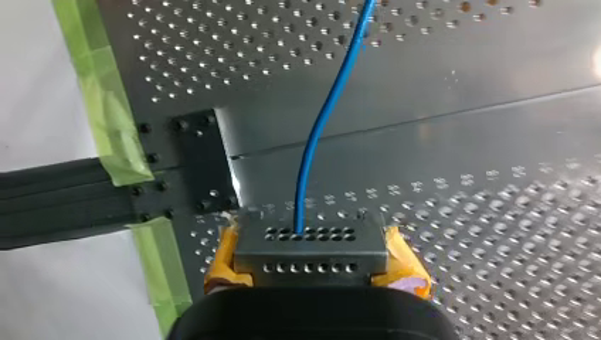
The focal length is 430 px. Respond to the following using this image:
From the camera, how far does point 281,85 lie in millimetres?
384

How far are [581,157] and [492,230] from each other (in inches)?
3.43

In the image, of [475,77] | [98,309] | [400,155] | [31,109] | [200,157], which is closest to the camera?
[475,77]

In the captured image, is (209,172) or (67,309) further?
(67,309)

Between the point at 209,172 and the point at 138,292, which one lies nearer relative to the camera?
the point at 209,172

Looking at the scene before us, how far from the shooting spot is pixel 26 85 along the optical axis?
45.8cm

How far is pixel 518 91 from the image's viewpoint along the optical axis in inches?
13.20

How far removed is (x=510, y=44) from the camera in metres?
0.329

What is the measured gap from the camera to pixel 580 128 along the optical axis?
0.329 metres

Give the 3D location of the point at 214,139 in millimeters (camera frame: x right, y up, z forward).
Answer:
(-84, 41, 408)

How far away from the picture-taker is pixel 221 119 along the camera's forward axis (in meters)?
0.406

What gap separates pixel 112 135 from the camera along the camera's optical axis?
17.15 inches

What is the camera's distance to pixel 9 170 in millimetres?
490

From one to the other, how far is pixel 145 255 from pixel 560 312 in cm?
40.3

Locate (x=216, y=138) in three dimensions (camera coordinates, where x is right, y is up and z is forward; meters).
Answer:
(-0.082, 0.042, 0.407)

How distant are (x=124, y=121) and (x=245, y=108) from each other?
0.433ft

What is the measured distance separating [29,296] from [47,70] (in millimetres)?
283

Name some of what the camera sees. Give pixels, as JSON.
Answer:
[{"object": "cable", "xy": [322, 121]}]
